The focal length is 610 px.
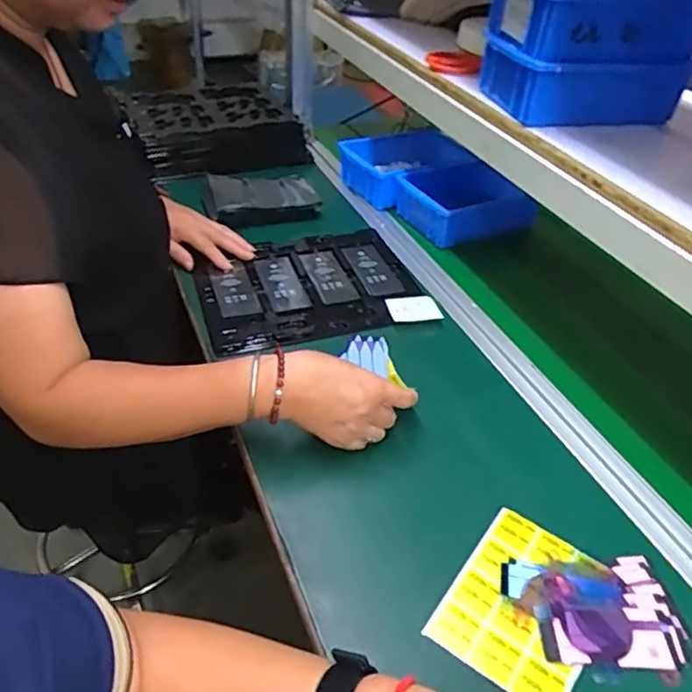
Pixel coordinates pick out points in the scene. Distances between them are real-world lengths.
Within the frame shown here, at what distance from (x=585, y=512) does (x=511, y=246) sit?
530mm

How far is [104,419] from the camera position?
50.2cm

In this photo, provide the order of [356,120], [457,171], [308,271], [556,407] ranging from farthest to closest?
1. [356,120]
2. [457,171]
3. [308,271]
4. [556,407]

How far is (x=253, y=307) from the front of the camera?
0.721 m

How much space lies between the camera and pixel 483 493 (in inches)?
21.35

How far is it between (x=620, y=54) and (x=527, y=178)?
0.461 ft

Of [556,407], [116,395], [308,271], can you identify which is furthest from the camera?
[308,271]

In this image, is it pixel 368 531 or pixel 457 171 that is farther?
pixel 457 171

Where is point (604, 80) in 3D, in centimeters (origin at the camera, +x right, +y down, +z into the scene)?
(26.0, -26.7, 61.1)

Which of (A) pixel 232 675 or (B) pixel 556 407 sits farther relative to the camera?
(B) pixel 556 407

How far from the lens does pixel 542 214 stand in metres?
0.898

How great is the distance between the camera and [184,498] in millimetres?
825

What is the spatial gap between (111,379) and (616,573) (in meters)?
0.445

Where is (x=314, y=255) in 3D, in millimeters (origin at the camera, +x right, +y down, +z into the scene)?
(-42, -121, 812)

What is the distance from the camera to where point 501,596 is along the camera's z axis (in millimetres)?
472

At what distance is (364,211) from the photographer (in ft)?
3.021

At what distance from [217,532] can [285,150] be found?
79.0 centimetres

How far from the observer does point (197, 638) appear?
37.2 cm

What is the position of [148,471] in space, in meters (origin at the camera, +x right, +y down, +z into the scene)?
(-0.259, 0.165, 0.796)

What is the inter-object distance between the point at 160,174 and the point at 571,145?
601 mm

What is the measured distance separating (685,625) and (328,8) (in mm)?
956

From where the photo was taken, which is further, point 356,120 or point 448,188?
point 356,120

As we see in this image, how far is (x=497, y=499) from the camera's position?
0.539m
